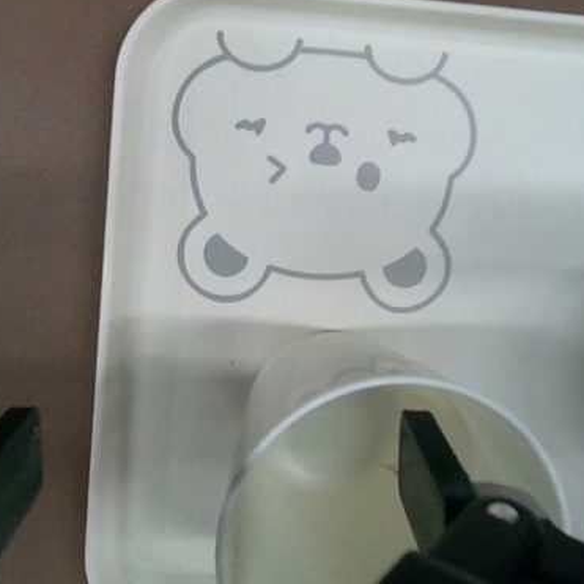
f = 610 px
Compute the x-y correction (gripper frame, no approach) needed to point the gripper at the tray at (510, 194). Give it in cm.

Go 9.8 cm to the right and 6.4 cm up.

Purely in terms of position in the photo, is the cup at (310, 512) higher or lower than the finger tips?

In the photo, the cup at (310, 512) appears lower than the finger tips.

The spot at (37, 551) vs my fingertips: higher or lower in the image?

The spot at (37, 551) is lower in the image.

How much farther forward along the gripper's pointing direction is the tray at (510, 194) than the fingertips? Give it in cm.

5.3 cm forward.

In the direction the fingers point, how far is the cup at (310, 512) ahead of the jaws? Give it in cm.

I'd say 3.8 cm.

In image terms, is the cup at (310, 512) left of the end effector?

No.

